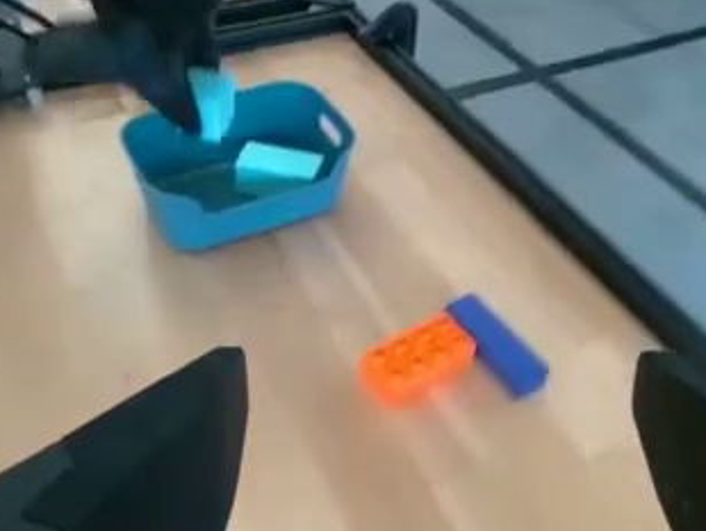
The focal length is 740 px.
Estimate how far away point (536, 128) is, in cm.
211.0
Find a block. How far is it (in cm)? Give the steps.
Location: (515, 365)
Endpoints: (453, 303), (539, 388)
Apparent size = sqrt((539 - 453)**2 + (388 - 303)**2) = 121 px
Real size ~ 7.7 cm
Distance from the camera = focal length * real size / apparent size = 740 * 7.7 / 121 = 47.1 cm
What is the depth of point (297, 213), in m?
0.53
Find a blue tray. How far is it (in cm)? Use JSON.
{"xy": [208, 215], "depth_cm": 49.1}
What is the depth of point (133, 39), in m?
0.39
